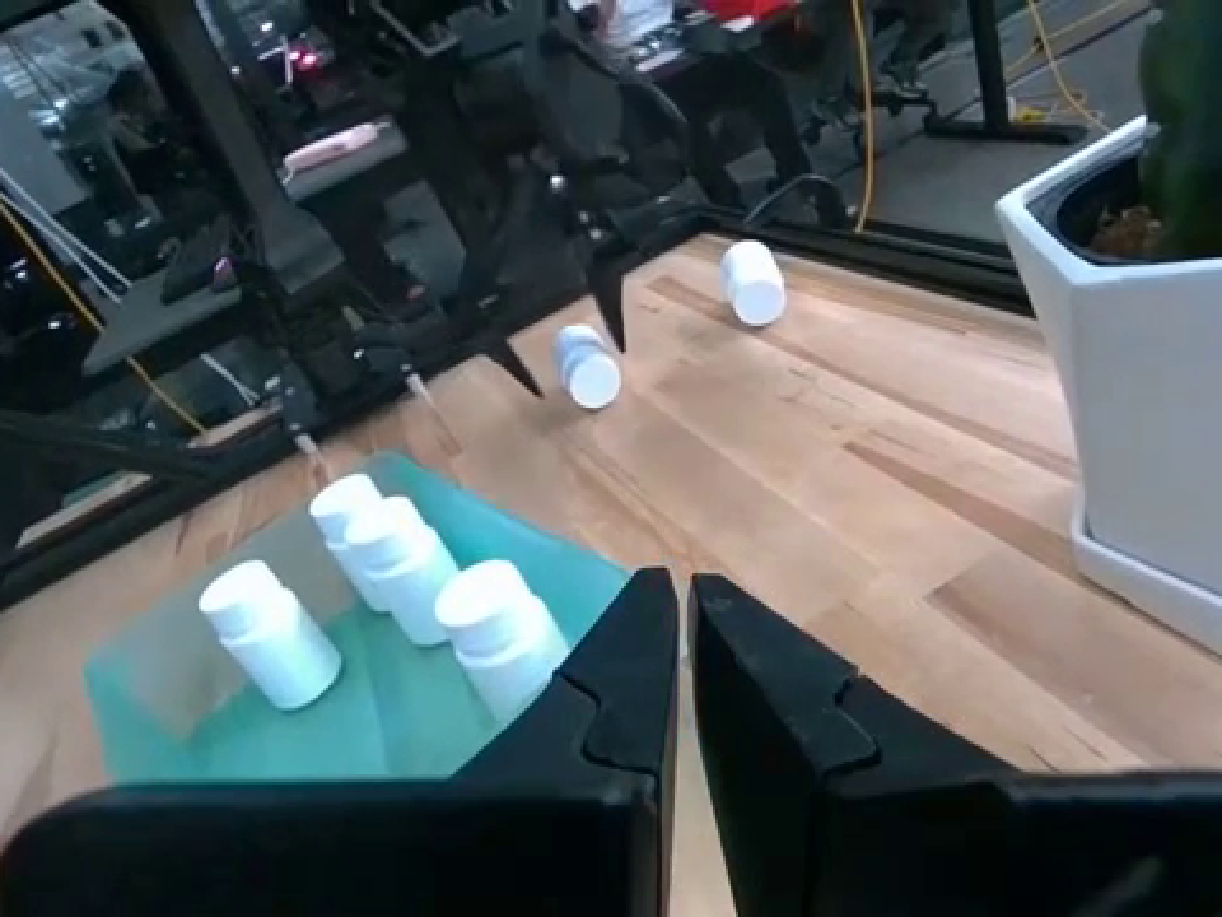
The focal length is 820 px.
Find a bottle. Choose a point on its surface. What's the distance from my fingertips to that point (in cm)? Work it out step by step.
Where the fingertips would meet: at (693, 601), depth ≈ 10.9 cm
Bottle: at (273, 638), depth ≈ 39.6 cm
Ahead = object depth - fingertip depth = 39.6 - 10.9 = 28.7 cm
Right of the fingertips ≈ -17.5 cm
Down from the fingertips ≈ 6.7 cm
Straight-line distance = √(ahead² + right² + down²) = √(28.7² + (-17.5)² + 6.7²) = 34.3 cm
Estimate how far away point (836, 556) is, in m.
0.361
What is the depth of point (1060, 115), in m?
3.018
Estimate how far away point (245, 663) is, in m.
0.399
